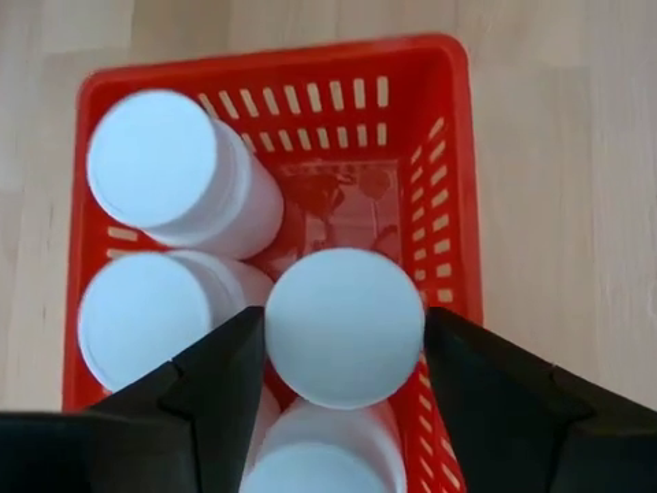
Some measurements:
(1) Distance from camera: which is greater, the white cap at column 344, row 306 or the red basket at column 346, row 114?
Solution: the red basket
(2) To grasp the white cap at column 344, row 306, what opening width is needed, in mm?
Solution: 34 millimeters
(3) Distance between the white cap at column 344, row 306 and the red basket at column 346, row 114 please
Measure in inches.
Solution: 2.9 inches
